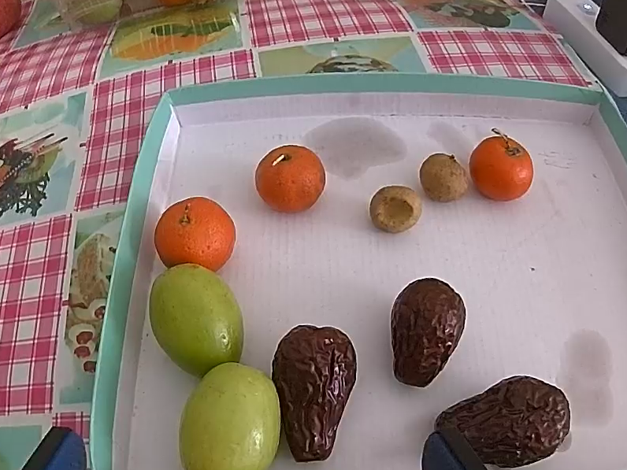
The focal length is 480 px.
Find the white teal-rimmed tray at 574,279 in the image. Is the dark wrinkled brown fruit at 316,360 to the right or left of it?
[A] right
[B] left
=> B
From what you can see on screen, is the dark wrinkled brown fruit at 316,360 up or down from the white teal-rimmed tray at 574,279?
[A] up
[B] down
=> B
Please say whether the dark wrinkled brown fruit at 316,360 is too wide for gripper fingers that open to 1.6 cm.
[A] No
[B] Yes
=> B
